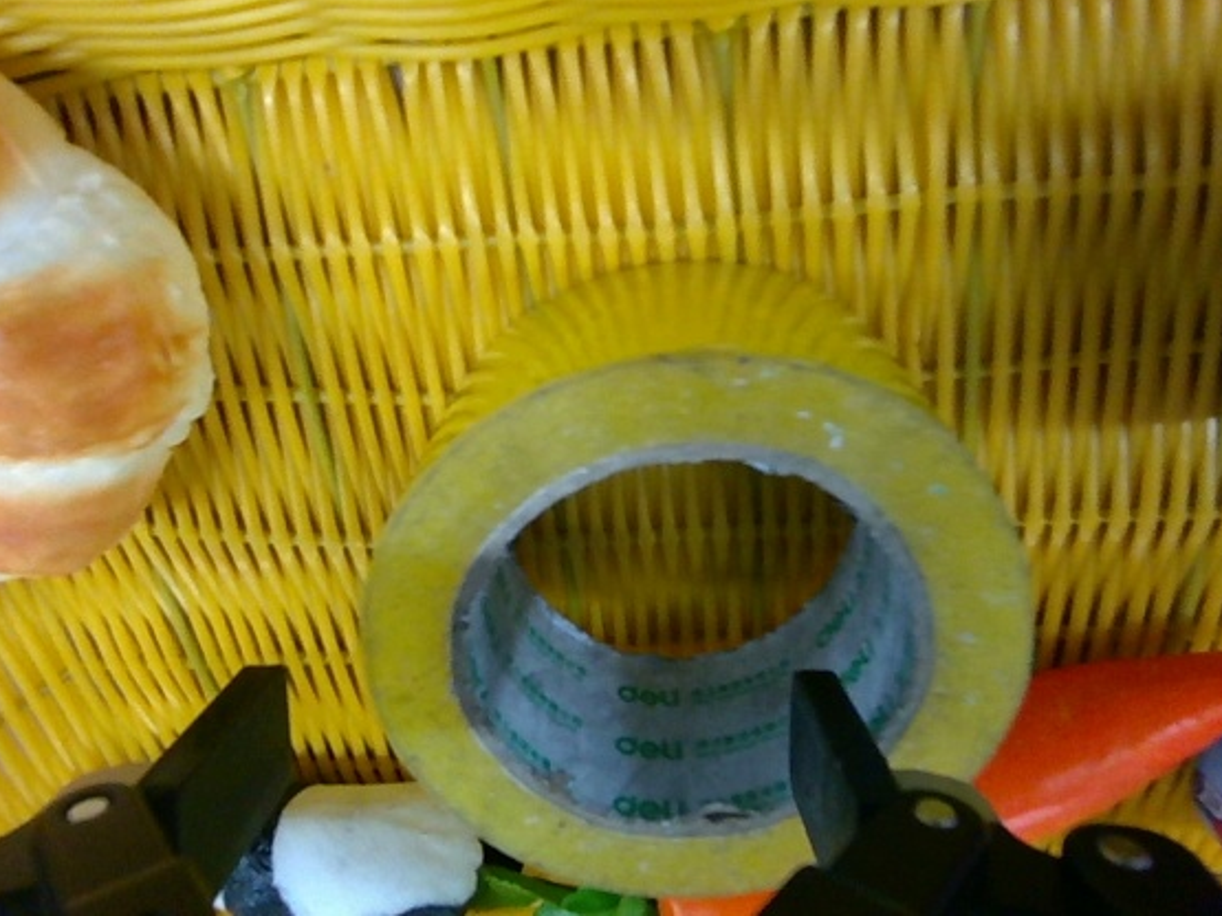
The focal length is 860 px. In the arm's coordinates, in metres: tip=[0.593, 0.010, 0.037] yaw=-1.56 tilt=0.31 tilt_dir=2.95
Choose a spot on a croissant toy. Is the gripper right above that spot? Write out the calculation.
Croissant toy: at (14, 322)
Spot straight below the gripper: (539, 719)
Error right in the picture ≈ -0.071 m
Error up in the picture ≈ 0.085 m
Picture right, in the arm's axes = (cos(yaw), sin(yaw)) = (cos(-1.56), sin(-1.56)) = (0.011, -1.000)
Picture up, in the arm's axes = (-sin(yaw), cos(yaw)) = (1.000, 0.011)
Move = error right × picture right + error up × picture up = -0.071 × (0.011, -1.000) + 0.085 × (1.000, 0.011) = (0.084, 0.072) m
Target = tip + move = (0.593, 0.010) + (0.084, 0.072) = (0.677, 0.082) m
Distance to move = √(0.084² + 0.072²) = 0.111 m
Lined up (within 0.02 m)? 0.111 ≥ 0.02, so no
